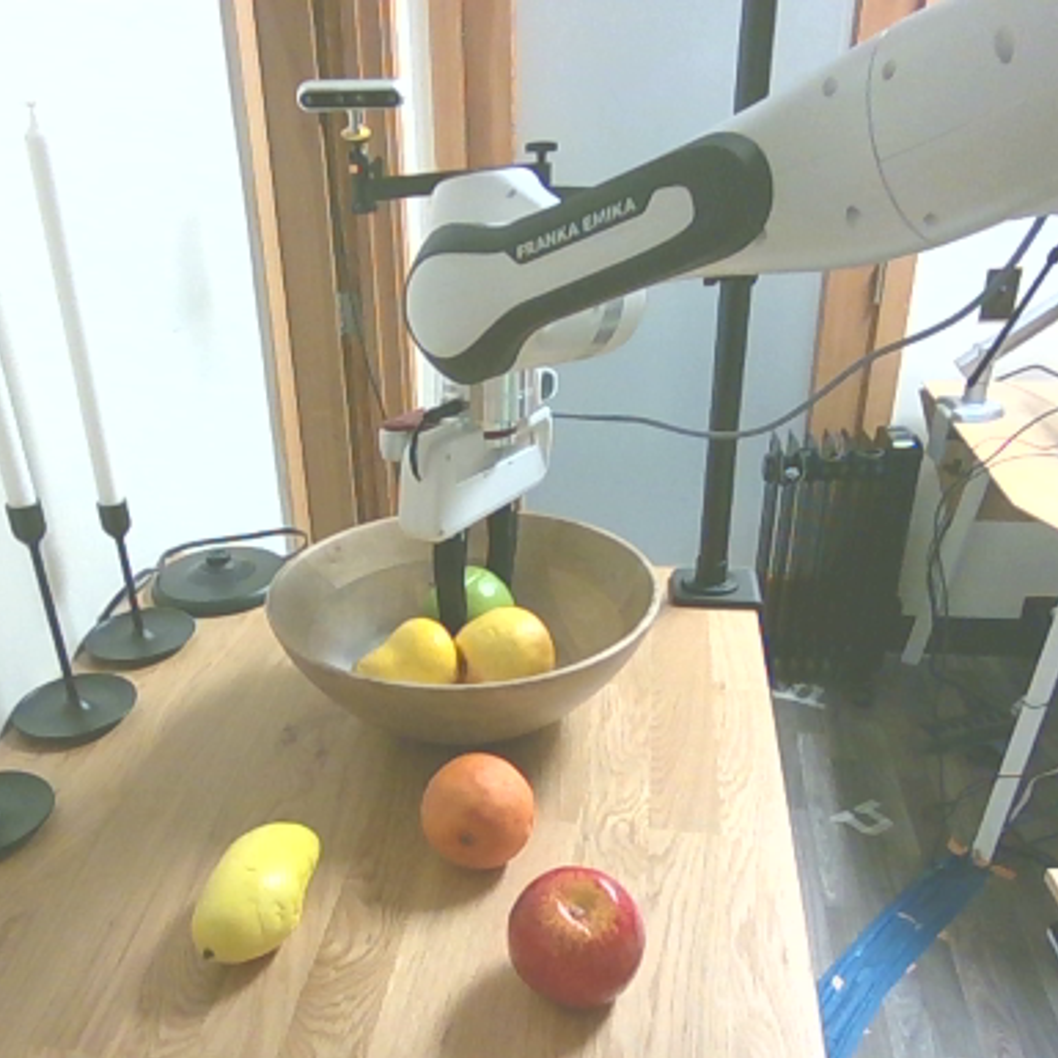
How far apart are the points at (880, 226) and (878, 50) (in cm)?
8.0
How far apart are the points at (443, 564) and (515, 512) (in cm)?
10.1
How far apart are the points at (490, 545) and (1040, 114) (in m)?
0.525
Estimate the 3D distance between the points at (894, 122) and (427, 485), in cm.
37.4
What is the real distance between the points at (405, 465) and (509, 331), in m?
0.164
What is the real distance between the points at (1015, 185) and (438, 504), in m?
0.403
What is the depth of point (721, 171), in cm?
55.5
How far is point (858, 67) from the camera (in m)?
0.534
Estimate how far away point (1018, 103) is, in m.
0.482
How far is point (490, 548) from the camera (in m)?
0.945
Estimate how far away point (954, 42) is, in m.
0.495
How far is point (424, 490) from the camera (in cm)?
79.9
